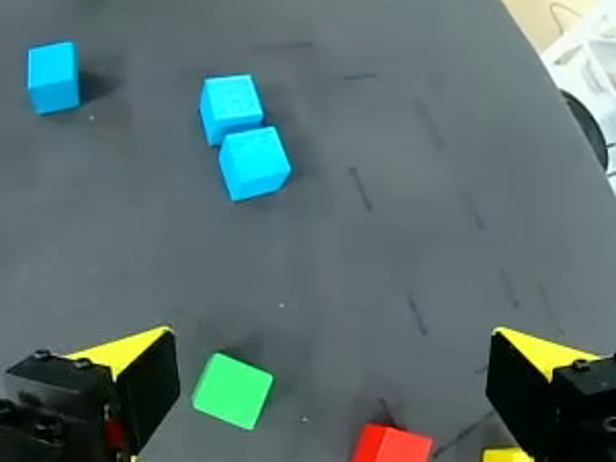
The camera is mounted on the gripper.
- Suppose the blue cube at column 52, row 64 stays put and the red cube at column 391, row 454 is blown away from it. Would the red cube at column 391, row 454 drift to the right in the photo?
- Yes
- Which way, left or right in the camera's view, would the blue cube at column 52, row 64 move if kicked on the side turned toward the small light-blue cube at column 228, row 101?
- Left
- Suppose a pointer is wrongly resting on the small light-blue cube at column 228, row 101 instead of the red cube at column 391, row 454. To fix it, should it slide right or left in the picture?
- Right
